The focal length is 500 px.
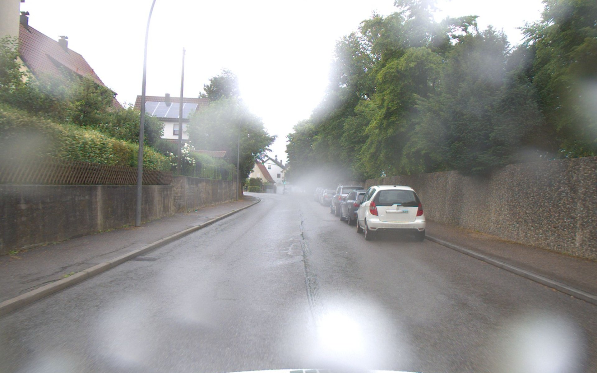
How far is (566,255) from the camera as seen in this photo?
37.0 feet

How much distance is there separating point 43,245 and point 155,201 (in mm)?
8952

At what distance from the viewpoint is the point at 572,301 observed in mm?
6927

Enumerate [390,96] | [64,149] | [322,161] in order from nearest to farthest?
[64,149], [390,96], [322,161]

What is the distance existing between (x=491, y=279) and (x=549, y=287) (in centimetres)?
99

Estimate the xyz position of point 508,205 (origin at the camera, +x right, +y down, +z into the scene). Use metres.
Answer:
(6.31, 0.65, 15.43)

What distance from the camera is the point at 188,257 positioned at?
10.9m

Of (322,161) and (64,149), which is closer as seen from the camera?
(64,149)

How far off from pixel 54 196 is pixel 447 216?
1544 cm

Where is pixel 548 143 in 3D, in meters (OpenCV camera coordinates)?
(7.98, -1.24, 16.33)

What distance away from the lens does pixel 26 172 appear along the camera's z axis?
35.2 ft

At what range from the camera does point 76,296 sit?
711 centimetres

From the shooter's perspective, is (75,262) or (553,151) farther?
(553,151)

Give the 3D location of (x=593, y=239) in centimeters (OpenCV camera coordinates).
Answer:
(632, 116, 1095)

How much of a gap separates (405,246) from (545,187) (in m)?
4.00

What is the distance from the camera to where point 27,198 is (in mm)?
10465

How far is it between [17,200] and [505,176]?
13.4 metres

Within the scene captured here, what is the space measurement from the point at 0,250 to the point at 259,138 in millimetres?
43003

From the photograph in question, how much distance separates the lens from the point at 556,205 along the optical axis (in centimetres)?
1261

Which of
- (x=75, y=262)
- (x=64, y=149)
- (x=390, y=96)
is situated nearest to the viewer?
(x=75, y=262)

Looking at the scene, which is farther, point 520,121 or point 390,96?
point 390,96

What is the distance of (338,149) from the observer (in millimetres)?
58357

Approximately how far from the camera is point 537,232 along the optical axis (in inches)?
532
